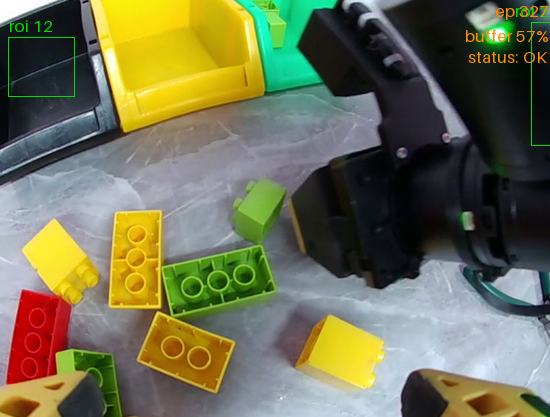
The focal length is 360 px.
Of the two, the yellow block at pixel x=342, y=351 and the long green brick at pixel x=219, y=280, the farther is the long green brick.
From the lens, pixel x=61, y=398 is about 2.6 inches away.
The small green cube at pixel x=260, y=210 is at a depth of 8.7 inches.
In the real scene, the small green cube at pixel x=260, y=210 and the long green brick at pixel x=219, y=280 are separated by 2.0 inches, point to point.
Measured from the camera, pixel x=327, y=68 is 6.7 inches away.
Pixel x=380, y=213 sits 6.1 inches from the camera.
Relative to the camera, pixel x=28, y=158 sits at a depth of 8.3 inches.
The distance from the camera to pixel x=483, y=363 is 8.7 inches.
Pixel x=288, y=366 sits 8.1 inches from the camera.
